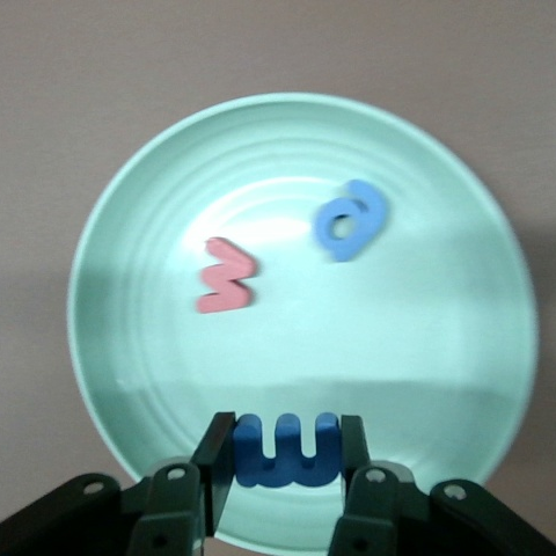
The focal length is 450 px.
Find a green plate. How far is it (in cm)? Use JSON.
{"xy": [90, 290], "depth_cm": 20.6}
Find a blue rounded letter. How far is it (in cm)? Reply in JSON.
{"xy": [351, 220], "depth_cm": 19.6}
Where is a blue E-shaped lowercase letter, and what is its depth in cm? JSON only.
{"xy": [286, 448], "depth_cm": 14.9}
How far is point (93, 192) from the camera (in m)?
0.223
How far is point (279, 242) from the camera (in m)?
0.206
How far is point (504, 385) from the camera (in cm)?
18.0
